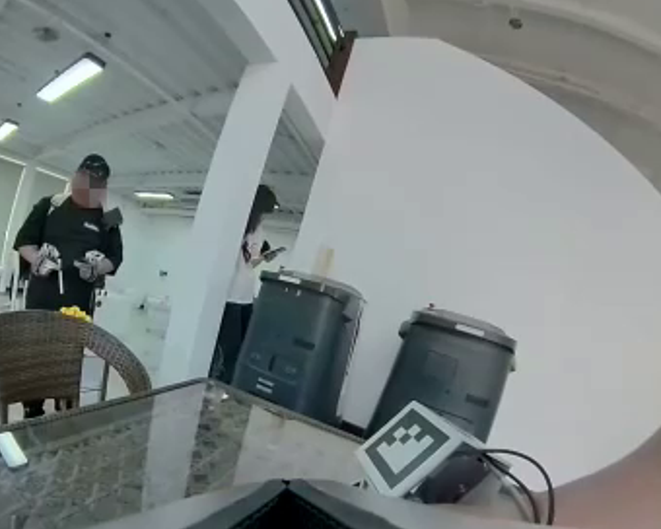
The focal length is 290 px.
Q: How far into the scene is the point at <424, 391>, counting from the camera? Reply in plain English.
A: Seen from the camera, the point at <424, 391> lies at a depth of 1.29 m.
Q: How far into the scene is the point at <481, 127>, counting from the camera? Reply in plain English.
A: Seen from the camera, the point at <481, 127> lies at a depth of 2.22 m.
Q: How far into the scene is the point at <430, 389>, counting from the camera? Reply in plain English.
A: Seen from the camera, the point at <430, 389> lies at a depth of 1.28 m.
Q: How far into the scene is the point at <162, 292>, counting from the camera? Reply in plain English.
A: Seen from the camera, the point at <162, 292> lies at a depth of 4.84 m.
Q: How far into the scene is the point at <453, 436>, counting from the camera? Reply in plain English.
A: Seen from the camera, the point at <453, 436> lies at a depth of 0.16 m.
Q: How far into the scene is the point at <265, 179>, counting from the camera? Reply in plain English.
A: Seen from the camera, the point at <265, 179> lies at a depth of 4.02 m.
